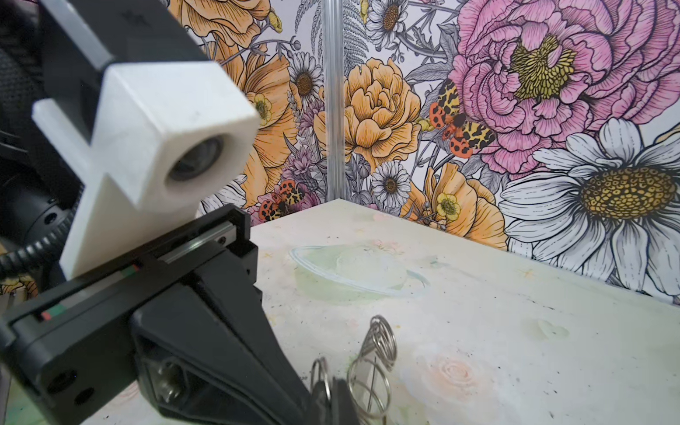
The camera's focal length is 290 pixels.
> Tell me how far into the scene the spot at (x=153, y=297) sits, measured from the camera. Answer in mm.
105
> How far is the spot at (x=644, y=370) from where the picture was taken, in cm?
32.7
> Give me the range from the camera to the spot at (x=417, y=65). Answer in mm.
675
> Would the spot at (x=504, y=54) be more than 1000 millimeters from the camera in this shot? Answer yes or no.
No.
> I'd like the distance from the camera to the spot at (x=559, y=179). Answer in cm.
52.6
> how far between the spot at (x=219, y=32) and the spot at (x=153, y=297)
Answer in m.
0.673
